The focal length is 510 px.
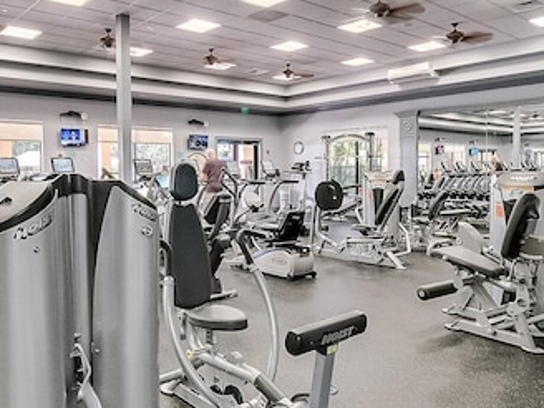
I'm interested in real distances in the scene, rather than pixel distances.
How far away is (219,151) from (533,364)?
1082 cm

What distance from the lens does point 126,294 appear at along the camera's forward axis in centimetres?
180

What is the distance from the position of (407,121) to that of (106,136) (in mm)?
6969

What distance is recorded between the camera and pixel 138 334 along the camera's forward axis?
1829 millimetres

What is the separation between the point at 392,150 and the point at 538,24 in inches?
197

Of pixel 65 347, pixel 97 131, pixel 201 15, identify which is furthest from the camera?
pixel 97 131

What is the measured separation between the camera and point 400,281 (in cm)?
629

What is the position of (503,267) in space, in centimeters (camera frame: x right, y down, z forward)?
(177, 49, 410)

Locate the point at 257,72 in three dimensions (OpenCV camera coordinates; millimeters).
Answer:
(-339, -2927, 11358)

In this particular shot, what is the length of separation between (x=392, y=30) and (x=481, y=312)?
17.5 ft

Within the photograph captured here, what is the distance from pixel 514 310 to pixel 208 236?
2500 millimetres

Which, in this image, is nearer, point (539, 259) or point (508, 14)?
point (539, 259)

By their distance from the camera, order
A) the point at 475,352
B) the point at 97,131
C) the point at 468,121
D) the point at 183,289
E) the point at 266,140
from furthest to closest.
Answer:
1. the point at 468,121
2. the point at 266,140
3. the point at 97,131
4. the point at 475,352
5. the point at 183,289

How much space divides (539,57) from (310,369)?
26.2 feet

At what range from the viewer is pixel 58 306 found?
1537 millimetres

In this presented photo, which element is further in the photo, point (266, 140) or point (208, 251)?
point (266, 140)

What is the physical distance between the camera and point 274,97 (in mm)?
13546

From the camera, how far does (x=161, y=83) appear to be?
35.8 ft

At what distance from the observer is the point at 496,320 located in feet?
13.7

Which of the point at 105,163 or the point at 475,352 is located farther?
the point at 105,163

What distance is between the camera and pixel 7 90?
9.76 m

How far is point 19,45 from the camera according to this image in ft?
28.0

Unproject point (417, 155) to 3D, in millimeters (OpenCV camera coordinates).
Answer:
(3327, -1143, 12163)
